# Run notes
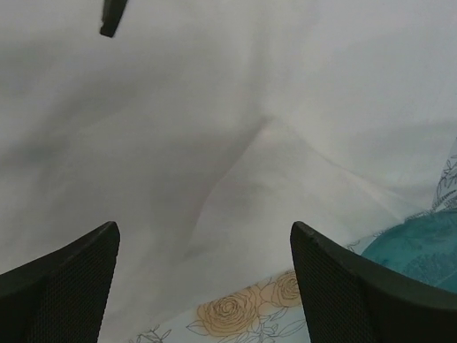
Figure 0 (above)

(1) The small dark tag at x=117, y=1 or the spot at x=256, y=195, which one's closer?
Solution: The small dark tag at x=117, y=1.
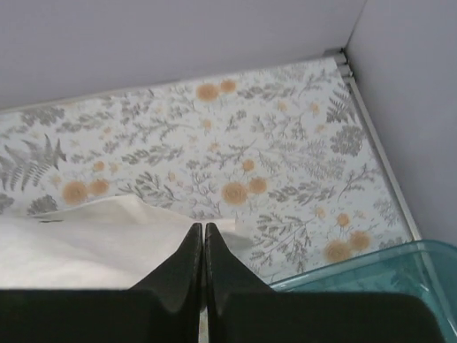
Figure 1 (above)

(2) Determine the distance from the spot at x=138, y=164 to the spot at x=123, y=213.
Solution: 9.8 centimeters.
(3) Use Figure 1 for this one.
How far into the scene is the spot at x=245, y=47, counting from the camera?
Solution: 63.5 centimeters.
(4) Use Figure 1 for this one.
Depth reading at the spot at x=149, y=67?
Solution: 62.6 centimeters.
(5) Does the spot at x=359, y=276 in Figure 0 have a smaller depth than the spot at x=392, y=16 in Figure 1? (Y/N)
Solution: Y.
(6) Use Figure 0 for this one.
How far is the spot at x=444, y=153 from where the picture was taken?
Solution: 21.7 centimeters.
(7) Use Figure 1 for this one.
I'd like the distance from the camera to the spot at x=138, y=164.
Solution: 57.9 centimeters.
